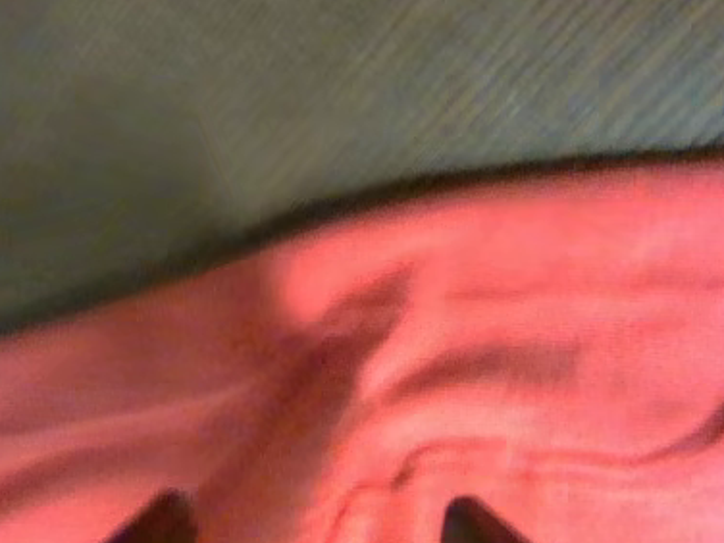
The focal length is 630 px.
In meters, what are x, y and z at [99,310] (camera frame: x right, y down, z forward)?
(-0.052, 0.008, 0.120)

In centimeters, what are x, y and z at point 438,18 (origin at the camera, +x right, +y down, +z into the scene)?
(1.2, -4.2, 10.7)

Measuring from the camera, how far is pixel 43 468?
127mm

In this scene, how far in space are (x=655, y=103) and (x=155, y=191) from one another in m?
0.09

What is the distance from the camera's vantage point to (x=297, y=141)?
4.41 inches

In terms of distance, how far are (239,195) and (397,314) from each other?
37 millimetres

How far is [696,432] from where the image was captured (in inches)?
4.70

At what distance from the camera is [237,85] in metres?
0.11

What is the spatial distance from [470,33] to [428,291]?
4.5 cm

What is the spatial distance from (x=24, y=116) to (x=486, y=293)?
9.2cm

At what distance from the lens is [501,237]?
0.373 ft

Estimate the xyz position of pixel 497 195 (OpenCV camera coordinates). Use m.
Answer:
(0.024, -0.013, 0.112)

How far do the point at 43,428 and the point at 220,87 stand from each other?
0.08m

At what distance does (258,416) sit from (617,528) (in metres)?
0.07

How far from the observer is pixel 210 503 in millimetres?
127

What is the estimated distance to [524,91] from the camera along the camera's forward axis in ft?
0.36

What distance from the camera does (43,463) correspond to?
12.7 centimetres

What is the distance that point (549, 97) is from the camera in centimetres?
10.9
